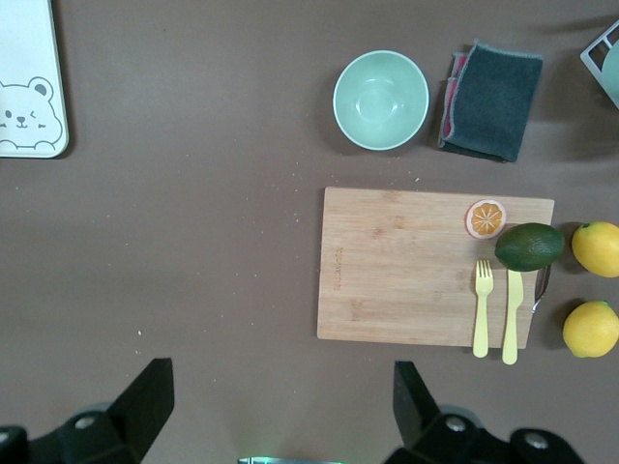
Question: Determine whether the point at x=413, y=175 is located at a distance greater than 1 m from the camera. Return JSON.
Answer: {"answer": false}

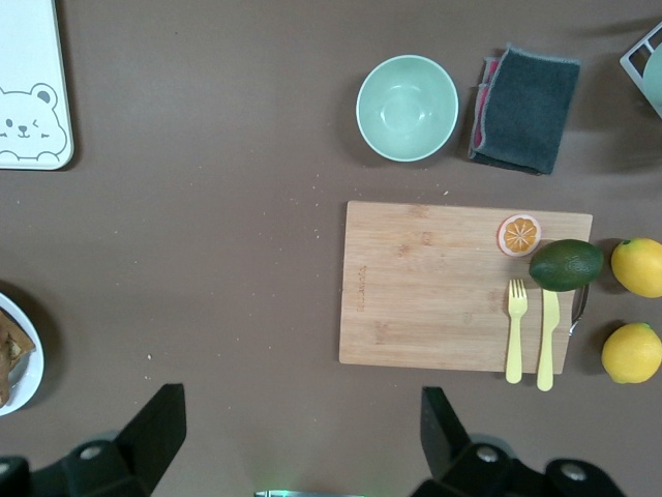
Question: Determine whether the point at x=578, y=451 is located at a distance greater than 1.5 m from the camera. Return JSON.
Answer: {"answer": false}

